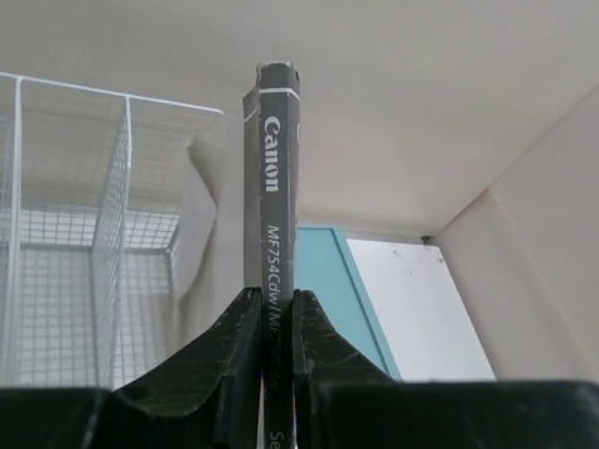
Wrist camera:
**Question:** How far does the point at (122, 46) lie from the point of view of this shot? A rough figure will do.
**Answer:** 49 centimeters

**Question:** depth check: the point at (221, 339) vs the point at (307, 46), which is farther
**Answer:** the point at (307, 46)

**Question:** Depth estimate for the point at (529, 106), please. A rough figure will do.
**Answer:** 70 centimeters

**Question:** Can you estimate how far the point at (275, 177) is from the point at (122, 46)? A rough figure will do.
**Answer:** 42 centimeters

